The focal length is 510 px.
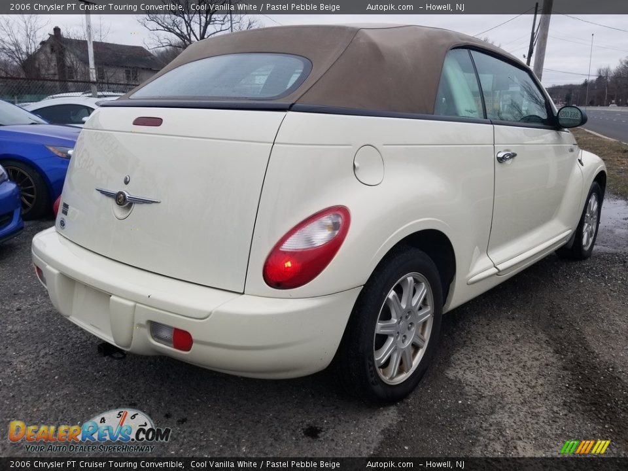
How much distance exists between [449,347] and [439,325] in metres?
0.47

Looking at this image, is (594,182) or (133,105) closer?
(133,105)

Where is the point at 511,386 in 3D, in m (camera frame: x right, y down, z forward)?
(0.98, 0.75, 2.51)

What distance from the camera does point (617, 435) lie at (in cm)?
215

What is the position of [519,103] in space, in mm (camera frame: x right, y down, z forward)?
(1329, -858, 3277)

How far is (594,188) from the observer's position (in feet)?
13.9

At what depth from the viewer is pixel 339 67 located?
2.19 meters

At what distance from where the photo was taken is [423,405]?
233 cm

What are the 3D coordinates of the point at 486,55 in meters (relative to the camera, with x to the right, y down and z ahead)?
(1.03, -1.08, 3.04)

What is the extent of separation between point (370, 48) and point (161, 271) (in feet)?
4.44

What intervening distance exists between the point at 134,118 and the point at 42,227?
370 cm

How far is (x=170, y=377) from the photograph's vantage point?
2527mm

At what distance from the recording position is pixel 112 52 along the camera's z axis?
140ft

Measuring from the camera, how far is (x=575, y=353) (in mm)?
2834

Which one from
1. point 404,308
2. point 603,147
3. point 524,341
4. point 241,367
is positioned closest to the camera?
point 241,367

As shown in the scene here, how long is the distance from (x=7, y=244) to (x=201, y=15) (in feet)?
101

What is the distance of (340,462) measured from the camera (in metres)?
1.98

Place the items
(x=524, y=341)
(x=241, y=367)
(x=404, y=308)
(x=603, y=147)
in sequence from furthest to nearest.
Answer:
(x=603, y=147)
(x=524, y=341)
(x=404, y=308)
(x=241, y=367)

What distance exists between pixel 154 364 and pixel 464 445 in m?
1.57

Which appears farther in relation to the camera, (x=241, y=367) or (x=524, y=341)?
(x=524, y=341)

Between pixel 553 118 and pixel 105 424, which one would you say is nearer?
pixel 105 424

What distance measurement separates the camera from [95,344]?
9.25 feet

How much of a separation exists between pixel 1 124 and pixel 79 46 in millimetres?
31162
